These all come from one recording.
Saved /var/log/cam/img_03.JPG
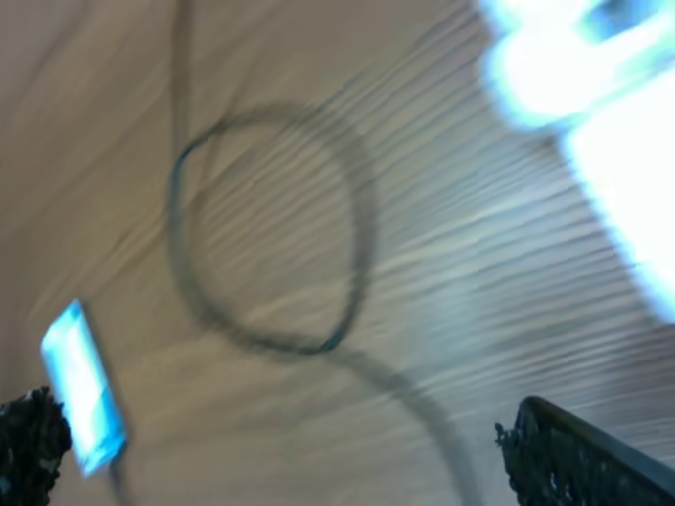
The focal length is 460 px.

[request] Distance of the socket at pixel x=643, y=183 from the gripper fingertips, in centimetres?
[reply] 20.2 cm
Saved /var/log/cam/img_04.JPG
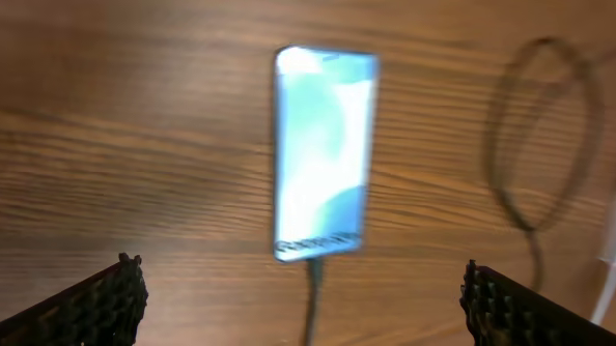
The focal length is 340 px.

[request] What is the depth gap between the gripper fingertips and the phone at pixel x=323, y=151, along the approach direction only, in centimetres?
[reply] 15.6 cm
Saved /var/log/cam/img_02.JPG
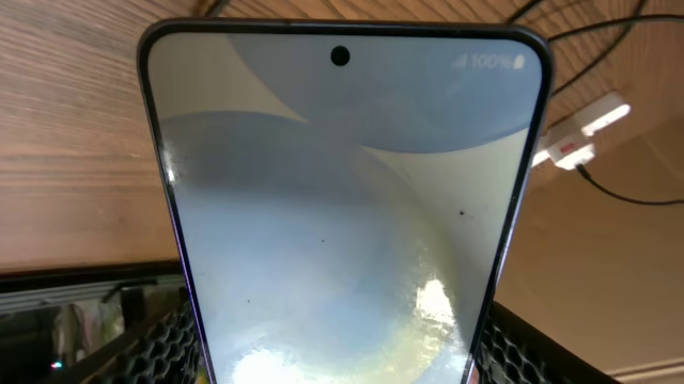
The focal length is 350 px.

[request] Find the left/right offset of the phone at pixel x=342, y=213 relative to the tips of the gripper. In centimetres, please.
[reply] right by 0.1 cm
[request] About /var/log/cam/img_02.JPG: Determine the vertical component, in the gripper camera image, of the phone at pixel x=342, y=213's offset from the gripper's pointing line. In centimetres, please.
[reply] up by 3.5 cm
